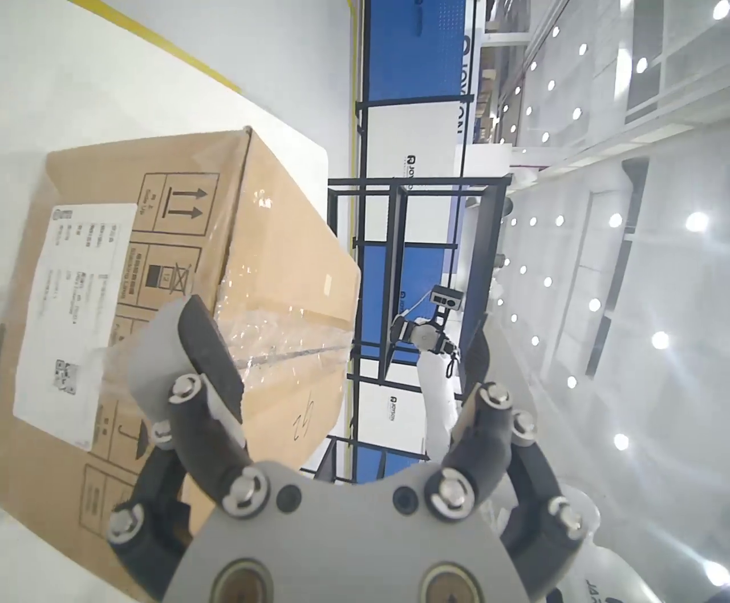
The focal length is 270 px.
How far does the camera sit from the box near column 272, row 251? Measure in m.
0.16 m

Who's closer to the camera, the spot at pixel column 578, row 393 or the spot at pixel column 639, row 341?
the spot at pixel column 639, row 341

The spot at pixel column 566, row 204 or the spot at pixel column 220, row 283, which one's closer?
the spot at pixel column 220, row 283

